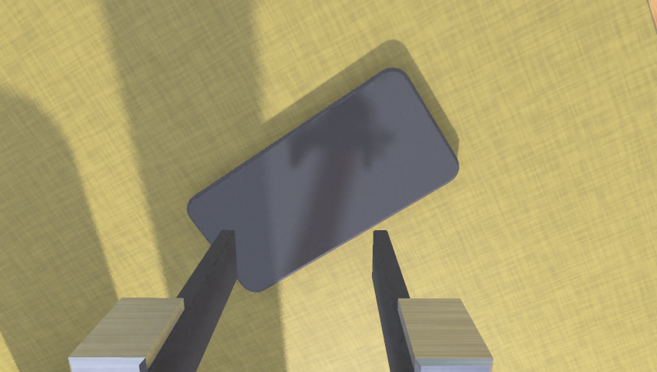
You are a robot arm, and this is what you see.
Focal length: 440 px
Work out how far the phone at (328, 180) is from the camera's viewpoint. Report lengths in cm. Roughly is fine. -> 25 centimeters
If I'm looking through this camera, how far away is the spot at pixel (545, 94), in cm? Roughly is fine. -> 23 centimeters
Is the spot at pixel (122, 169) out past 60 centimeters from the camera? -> no
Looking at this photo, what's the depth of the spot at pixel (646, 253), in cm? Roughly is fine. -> 25 centimeters
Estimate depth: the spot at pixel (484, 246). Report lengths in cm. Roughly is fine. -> 26 centimeters
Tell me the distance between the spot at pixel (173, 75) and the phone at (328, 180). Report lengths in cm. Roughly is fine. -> 10 centimeters
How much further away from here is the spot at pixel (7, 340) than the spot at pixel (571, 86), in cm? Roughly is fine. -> 7 centimeters
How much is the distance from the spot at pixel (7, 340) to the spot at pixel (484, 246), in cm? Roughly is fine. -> 32 centimeters
